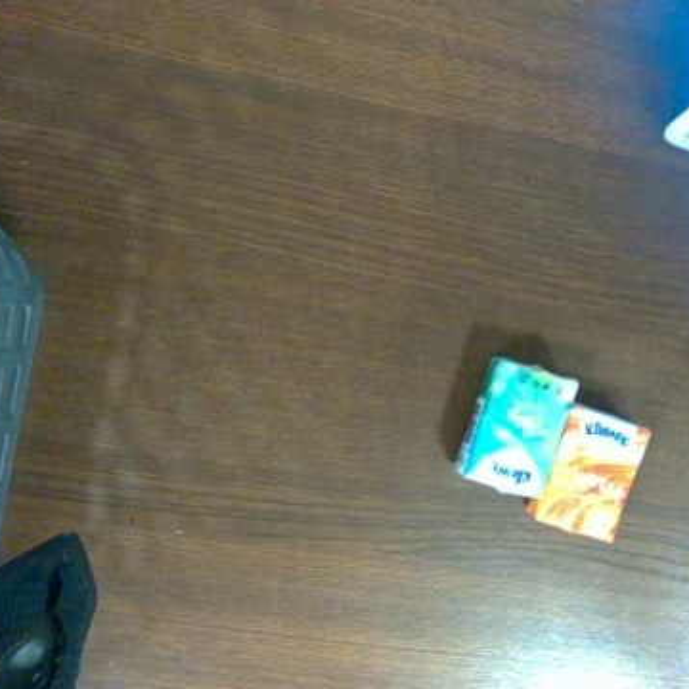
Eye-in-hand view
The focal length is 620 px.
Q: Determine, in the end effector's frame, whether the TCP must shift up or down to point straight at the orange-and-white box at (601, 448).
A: down
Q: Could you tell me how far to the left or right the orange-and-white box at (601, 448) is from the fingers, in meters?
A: right by 0.119 m
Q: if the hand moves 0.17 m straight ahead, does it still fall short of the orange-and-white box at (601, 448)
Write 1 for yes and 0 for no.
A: 1
